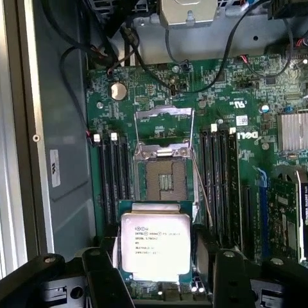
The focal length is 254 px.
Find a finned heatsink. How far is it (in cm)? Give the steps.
Pixel: (300, 132)
Edges: (298, 113), (300, 149)
Size in the image = sqrt((300 - 298)^2 + (149 - 113)^2) = 36 px
True size ≈ 4.2 cm
Depth = focal length * true size / size in the image = 254 * 4.2 / 36 = 29.6 cm
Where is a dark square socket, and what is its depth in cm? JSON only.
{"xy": [165, 177], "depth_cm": 30.6}
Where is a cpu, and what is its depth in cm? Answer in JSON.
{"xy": [156, 244], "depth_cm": 13.9}
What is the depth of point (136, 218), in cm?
14.1
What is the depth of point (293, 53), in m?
0.29
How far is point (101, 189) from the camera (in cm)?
31.4
